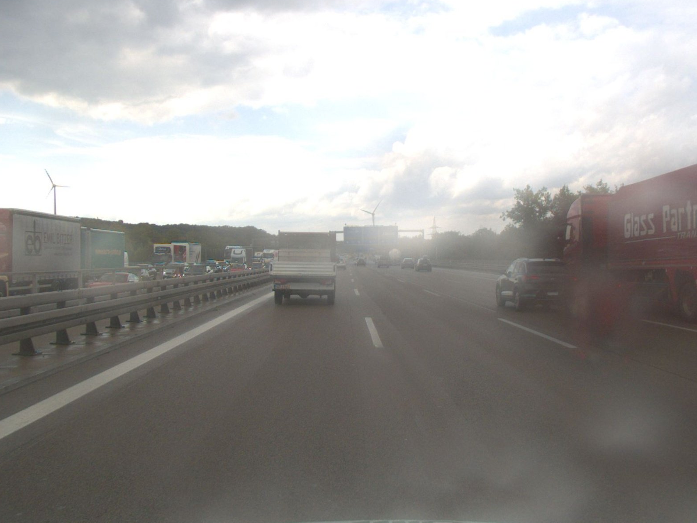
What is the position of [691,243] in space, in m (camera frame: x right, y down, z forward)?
(8.61, -0.42, 17.68)

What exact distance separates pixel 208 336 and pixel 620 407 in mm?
8393

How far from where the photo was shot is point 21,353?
33.8 feet

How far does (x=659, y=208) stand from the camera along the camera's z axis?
19.3m

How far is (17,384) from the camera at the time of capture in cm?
831

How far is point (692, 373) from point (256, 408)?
585 centimetres

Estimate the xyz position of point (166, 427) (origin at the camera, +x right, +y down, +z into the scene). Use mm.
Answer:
(-1609, 1399, 6408)

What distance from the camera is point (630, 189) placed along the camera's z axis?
22065 mm

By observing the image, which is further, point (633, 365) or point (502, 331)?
point (502, 331)

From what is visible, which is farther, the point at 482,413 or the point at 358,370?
the point at 358,370

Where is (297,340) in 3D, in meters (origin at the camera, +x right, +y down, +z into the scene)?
(-0.92, 1.36, 13.09)

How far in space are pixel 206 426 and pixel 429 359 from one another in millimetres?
4901

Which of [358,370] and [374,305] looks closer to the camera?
[358,370]

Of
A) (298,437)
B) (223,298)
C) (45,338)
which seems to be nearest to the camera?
(298,437)

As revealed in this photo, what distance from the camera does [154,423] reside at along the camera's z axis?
654 cm

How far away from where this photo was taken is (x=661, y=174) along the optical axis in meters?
20.3

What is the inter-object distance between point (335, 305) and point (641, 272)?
9543mm

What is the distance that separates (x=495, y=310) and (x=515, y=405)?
1358 centimetres

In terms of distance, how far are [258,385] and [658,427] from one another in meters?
4.38

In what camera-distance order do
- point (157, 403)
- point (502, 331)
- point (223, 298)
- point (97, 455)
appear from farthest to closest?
point (223, 298)
point (502, 331)
point (157, 403)
point (97, 455)

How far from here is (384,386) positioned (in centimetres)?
847

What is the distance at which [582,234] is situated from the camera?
26116mm

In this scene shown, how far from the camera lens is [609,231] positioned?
2532cm
